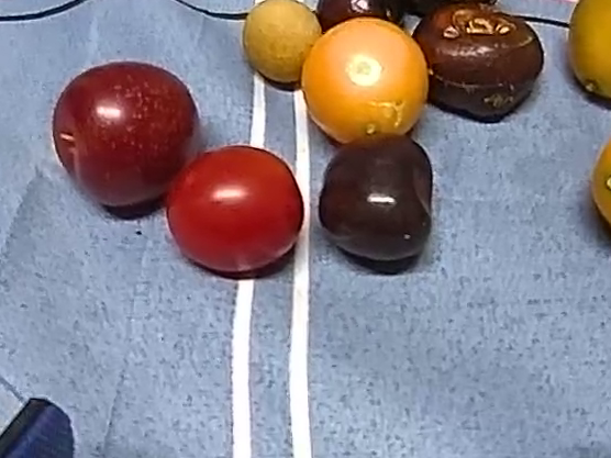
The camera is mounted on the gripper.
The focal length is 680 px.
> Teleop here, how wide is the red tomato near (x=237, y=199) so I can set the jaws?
3.2 cm
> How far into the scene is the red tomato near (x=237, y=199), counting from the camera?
15.3 cm
